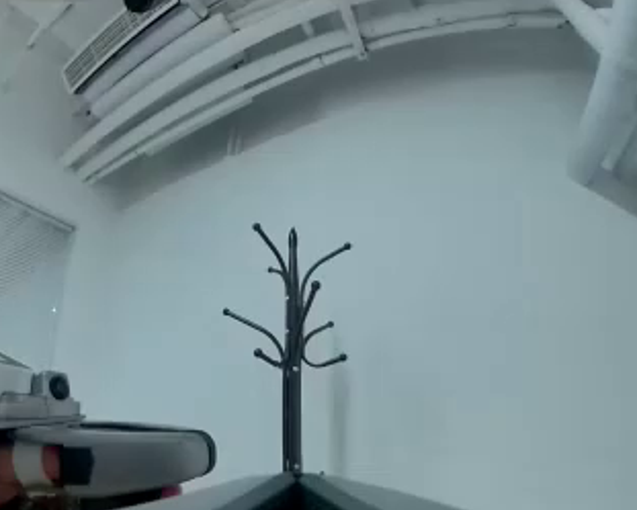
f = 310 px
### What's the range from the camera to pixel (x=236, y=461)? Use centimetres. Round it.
Roughly 105 centimetres

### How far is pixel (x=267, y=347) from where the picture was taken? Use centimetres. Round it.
Roughly 123 centimetres

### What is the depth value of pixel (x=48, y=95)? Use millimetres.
Roughly 1708 millimetres

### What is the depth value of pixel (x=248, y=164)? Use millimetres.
Roughly 1745 millimetres

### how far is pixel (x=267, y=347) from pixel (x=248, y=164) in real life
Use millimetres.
Roughly 1047 millimetres

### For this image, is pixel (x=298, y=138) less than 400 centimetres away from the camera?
Yes

